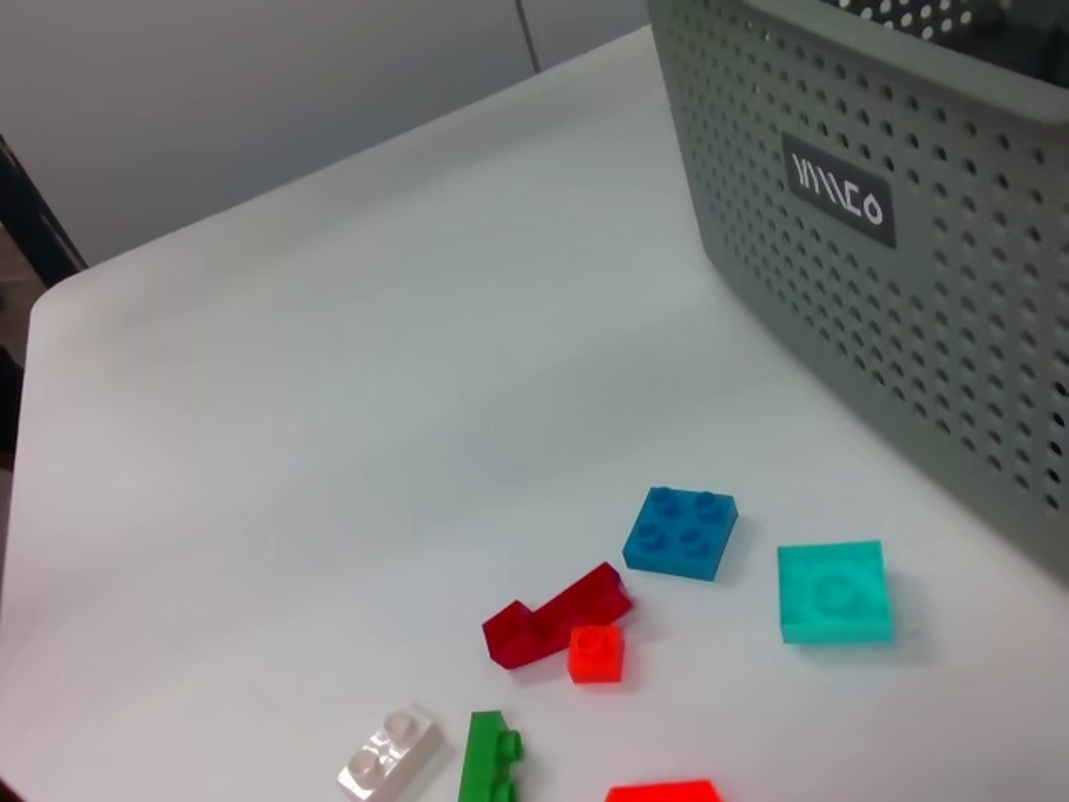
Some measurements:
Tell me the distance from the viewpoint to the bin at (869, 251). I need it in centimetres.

30.1 centimetres

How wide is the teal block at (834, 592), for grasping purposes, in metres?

0.032 metres

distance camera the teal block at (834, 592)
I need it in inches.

12.2 inches

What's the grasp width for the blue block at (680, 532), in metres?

0.032 metres

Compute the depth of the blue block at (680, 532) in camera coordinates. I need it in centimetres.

34.4 centimetres

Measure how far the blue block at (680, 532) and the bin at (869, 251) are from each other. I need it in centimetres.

11.1 centimetres

